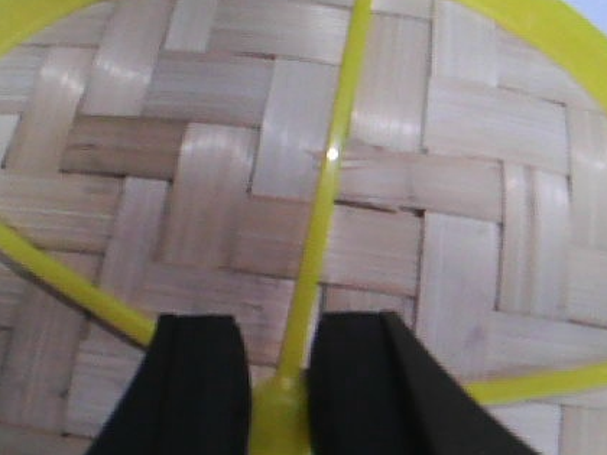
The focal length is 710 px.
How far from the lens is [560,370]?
0.488ft

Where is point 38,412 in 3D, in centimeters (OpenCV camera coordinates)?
(-5.1, 3.5, 13.8)

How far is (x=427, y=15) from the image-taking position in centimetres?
16.3

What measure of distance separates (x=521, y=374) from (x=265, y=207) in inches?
2.39

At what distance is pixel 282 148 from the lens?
147 mm

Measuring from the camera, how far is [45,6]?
0.157 meters

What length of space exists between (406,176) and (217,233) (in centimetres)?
4.1

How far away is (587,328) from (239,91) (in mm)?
87

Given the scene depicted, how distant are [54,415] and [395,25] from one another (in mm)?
109

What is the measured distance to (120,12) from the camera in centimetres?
15.9

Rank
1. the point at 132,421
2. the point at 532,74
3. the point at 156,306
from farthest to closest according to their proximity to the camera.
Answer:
1. the point at 532,74
2. the point at 156,306
3. the point at 132,421

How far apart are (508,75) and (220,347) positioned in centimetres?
10.0

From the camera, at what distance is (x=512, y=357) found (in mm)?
147

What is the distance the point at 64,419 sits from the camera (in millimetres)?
137

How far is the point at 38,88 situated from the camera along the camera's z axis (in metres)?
0.153

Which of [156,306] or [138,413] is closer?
[138,413]

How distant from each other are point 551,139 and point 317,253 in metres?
0.060

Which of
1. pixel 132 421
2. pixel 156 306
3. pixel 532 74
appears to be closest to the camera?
pixel 132 421

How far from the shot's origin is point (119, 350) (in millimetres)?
139

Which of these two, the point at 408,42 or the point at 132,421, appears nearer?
the point at 132,421

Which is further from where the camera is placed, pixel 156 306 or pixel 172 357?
pixel 156 306

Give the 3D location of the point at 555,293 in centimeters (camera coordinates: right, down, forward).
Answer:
(5.2, 1.4, 15.2)

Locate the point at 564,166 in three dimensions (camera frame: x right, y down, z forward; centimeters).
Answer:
(5.7, -1.3, 15.9)
